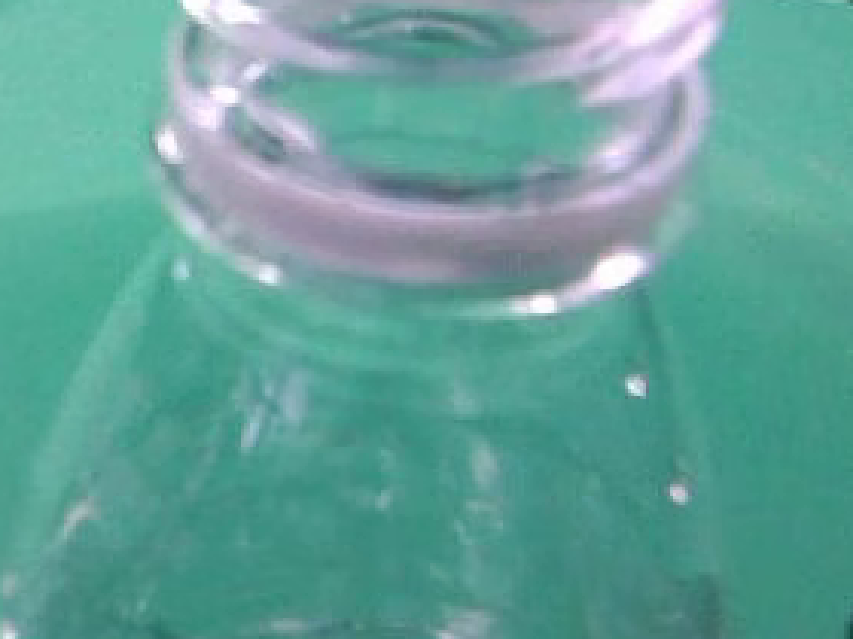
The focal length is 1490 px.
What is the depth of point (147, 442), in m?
0.298
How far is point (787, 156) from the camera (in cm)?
38.6
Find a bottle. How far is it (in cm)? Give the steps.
Location: (431, 333)
Edge pixels: (69, 396), (675, 398)
Apparent span = √((675 - 69)² + (398 - 396)²) = 606 px
Actual span ≈ 12.6 cm
Distance from the camera = focal length × actual span / apparent span = 1490 × 12.6 / 606 = 31.0 cm
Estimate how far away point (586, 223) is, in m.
0.361
